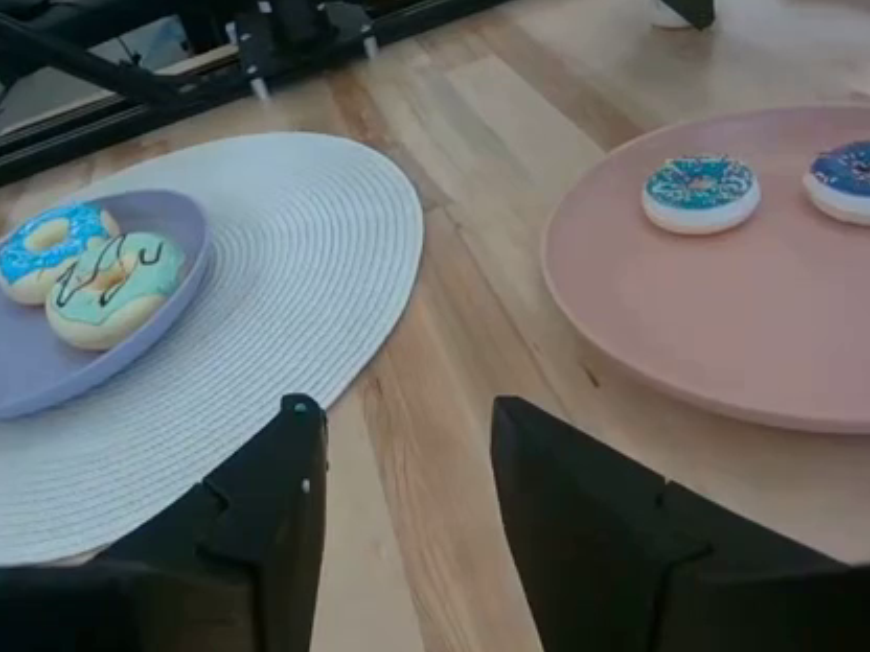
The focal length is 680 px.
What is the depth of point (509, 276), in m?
0.333
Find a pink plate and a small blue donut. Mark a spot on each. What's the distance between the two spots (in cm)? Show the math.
Pink plate: pixel (810, 322), depth ≈ 25.3 cm
Small blue donut: pixel (53, 239), depth ≈ 42.4 cm
Offset in the image plane ≈ 36.1 cm
Depth offset = 42.4 − 25.3 = 17.1 cm
Straight-line distance = √(offset in the image plane² + depth offset²) = √(36.1² + 17.1²) = 39.9 cm
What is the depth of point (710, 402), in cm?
22.1
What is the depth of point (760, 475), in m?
0.221
